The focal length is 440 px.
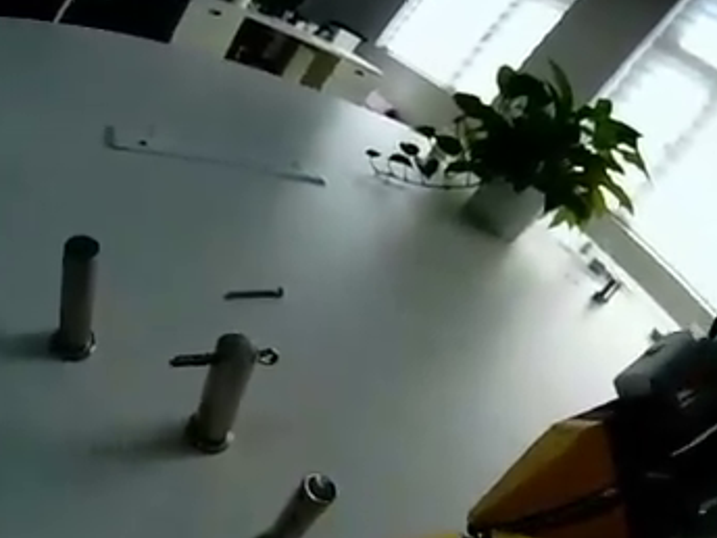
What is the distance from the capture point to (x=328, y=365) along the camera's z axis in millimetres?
306

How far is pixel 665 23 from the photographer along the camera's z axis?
79.26 inches

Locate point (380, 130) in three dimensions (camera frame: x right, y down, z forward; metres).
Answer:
(0.043, -0.354, 1.096)

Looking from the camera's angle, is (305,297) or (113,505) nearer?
(113,505)

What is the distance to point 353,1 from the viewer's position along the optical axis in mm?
4383

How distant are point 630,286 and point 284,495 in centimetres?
162.9

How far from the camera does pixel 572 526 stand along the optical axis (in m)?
0.100

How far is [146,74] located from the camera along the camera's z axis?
62.3 centimetres

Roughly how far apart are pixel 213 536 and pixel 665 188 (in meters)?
2.647

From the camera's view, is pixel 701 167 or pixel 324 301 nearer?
pixel 324 301

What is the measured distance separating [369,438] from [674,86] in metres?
2.810

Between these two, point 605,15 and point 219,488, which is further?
point 605,15

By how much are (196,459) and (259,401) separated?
60 mm

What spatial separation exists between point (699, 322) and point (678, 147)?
103.3 cm

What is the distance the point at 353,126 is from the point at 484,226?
1.237 feet

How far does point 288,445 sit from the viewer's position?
0.234 meters

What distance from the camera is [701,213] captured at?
187.6 centimetres

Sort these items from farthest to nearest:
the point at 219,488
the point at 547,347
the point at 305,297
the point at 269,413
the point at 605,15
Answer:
the point at 605,15
the point at 547,347
the point at 305,297
the point at 269,413
the point at 219,488

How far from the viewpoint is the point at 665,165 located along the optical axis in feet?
6.705

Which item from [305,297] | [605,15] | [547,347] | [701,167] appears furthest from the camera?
[605,15]

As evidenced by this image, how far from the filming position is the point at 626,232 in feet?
7.060

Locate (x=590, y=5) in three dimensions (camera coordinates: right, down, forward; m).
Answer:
(1.423, -1.922, 2.367)

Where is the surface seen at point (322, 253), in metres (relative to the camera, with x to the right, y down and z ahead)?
(-0.036, -0.016, 0.434)
